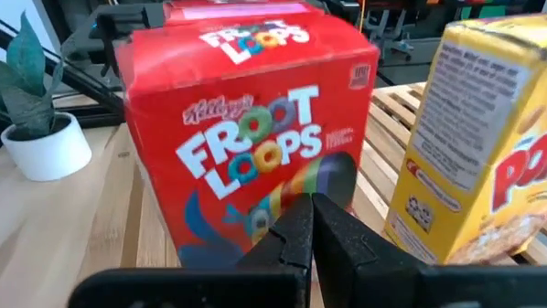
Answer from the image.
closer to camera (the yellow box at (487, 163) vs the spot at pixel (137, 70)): the spot at pixel (137, 70)
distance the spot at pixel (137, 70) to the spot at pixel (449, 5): 314 cm
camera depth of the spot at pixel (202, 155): 9 cm
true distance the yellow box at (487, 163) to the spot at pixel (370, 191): 11 cm
